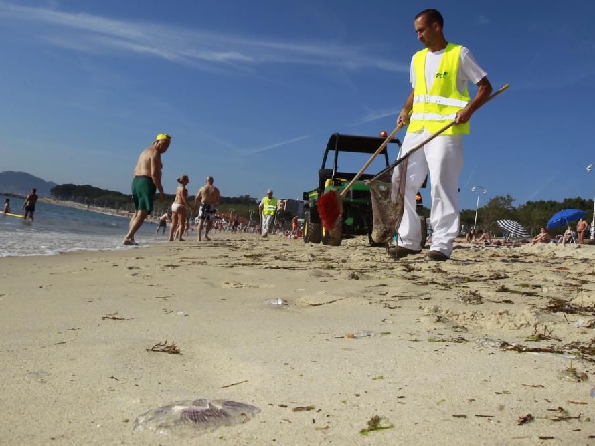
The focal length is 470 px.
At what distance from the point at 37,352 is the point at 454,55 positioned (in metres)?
3.89

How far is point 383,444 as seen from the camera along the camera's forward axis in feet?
3.41

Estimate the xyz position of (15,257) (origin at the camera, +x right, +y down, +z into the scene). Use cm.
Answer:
(-343, 42, 583)

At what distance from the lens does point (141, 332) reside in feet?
6.67

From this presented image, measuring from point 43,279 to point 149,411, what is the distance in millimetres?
3135

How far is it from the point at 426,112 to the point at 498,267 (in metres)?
1.77

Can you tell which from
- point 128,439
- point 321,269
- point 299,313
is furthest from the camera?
point 321,269

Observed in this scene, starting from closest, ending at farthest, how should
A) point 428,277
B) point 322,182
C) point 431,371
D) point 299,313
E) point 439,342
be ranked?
point 431,371
point 439,342
point 299,313
point 428,277
point 322,182

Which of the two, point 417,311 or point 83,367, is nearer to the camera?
point 83,367

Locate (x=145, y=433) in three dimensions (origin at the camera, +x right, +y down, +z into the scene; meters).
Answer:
(-0.35, 0.49, 1.10)

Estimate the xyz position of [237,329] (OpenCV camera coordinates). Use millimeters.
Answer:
(-267, 473, 2108)

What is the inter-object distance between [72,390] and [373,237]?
3.74 m

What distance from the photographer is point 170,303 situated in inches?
107

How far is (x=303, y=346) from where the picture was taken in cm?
183

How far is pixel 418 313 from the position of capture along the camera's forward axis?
7.96 feet

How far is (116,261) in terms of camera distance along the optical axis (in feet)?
18.2

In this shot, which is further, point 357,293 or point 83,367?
point 357,293

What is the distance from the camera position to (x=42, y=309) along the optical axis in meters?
2.56

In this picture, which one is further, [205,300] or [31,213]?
[31,213]

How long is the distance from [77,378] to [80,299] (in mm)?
1552

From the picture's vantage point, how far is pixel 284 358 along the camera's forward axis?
166 centimetres

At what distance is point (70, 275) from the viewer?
4098 mm

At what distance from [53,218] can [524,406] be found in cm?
2891
